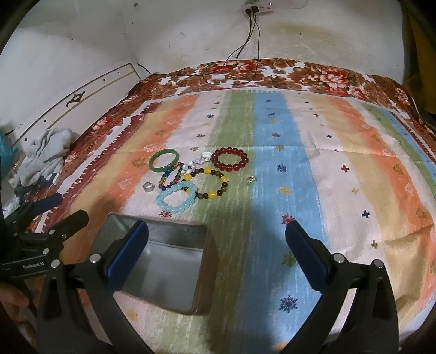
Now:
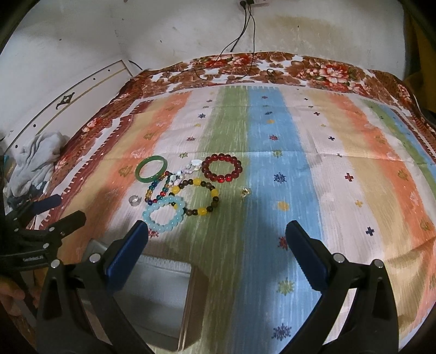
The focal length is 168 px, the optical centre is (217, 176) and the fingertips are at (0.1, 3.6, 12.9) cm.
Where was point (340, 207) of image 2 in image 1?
[337, 193]
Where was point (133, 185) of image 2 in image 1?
[147, 174]
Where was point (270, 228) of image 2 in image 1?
[274, 209]
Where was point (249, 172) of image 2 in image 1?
[254, 163]
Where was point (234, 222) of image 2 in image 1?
[242, 203]
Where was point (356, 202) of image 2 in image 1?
[353, 189]
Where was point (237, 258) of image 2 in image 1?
[245, 234]
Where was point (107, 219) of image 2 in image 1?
[121, 204]
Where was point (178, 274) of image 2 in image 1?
[191, 249]
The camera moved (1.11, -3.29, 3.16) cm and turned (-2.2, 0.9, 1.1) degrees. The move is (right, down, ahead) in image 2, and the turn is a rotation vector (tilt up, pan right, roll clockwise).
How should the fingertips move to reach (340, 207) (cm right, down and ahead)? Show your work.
Same point in image 1: (337, 193)
Lens distortion: too large to triangulate
Estimated depth: about 21.1 cm
Right of the camera: about 19.4 cm
Down from the camera: about 4.9 cm
From the fingertips = (right, down, depth) - fingertips = (19.4, 4.9, 21.1) - (0.1, 3.6, 12.9) = (19.3, 1.3, 8.2) cm
Would closing now pinch that exact spot? no
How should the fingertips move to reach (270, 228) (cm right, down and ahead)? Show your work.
Same point in image 1: (274, 209)
Lens distortion: too large to triangulate
Estimated depth: about 21.5 cm
Right of the camera: about 7.2 cm
Down from the camera: about 7.2 cm
From the fingertips = (right, down, depth) - fingertips = (7.2, 7.2, 21.5) - (0.1, 3.6, 12.9) = (7.1, 3.6, 8.6) cm
Would closing now pinch that exact spot? no
